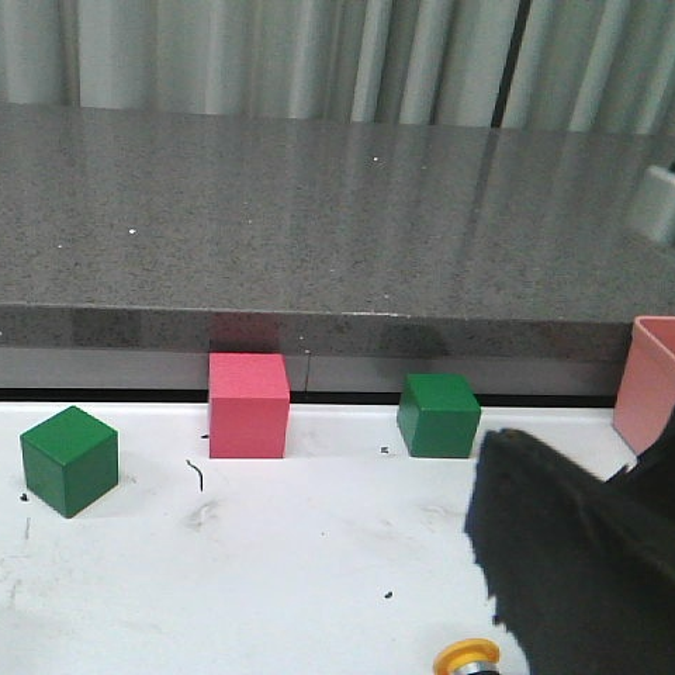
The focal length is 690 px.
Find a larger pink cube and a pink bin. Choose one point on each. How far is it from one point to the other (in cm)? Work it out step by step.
Larger pink cube: pixel (248, 383), depth ≈ 52.3 cm
Pink bin: pixel (657, 369), depth ≈ 53.2 cm
Gap across the image ≈ 31.3 cm
Depth gap = 53.2 − 52.3 = 0.9 cm
Total distance = √(gap across the image² + depth gap²) = √(31.3² + 0.9²) = 31.3 cm
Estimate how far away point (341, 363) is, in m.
0.58
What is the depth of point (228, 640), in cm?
40.4
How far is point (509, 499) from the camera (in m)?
0.09
